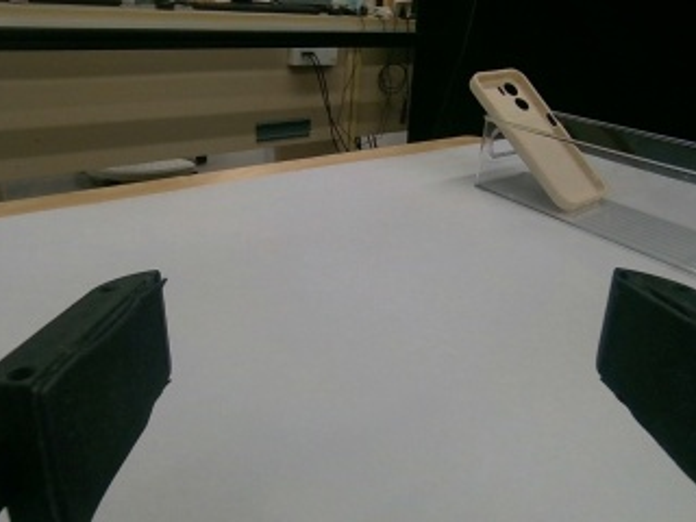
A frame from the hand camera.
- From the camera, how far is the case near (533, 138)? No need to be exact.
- It's roughly 47 centimeters from the lens.
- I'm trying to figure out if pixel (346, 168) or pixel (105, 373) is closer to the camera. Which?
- The nearer one is pixel (105, 373).
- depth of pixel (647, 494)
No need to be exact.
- Maybe 19 centimeters.
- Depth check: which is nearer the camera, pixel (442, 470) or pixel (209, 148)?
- I'd say pixel (442, 470).
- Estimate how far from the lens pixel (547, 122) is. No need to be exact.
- Looks like 51 centimeters.
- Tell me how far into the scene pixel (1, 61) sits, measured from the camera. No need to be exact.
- About 113 centimeters from the camera.
